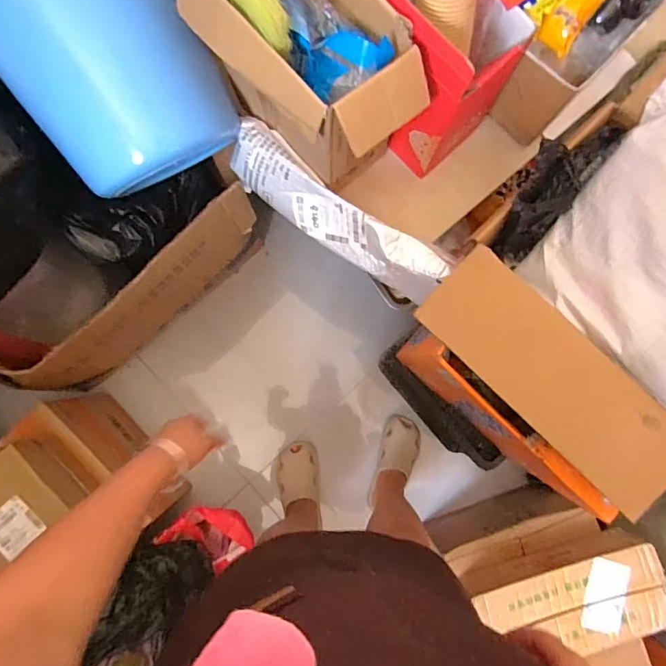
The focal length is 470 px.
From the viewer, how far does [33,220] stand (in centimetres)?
75.4

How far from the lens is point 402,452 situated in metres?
1.25

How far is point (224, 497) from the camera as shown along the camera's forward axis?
1296 mm

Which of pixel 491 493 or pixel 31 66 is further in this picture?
pixel 491 493

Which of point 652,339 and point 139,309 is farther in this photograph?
point 139,309

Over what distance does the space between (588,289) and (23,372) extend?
0.88 m

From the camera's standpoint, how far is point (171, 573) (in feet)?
3.02

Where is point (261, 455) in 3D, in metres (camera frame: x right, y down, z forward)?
(-0.302, 0.526, 2.084)

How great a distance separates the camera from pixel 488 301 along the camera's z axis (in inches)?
25.81

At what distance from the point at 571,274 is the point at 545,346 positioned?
105mm

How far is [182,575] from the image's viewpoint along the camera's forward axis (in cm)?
98.9

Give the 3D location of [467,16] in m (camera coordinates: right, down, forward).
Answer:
(0.162, -0.379, 0.550)

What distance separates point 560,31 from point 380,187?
0.34 m

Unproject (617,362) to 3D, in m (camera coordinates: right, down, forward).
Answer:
(0.372, 0.038, 0.592)

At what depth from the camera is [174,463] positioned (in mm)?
557

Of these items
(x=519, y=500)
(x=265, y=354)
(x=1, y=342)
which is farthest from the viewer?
(x=265, y=354)

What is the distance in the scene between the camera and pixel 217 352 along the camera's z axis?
74.76 inches

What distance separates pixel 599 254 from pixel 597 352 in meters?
0.13

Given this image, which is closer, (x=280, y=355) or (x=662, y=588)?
(x=662, y=588)

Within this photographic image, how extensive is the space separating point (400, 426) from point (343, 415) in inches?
38.60

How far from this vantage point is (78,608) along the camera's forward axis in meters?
0.38

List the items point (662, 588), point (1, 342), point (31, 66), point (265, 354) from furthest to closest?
point (265, 354) → point (662, 588) → point (1, 342) → point (31, 66)

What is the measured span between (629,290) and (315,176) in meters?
0.47
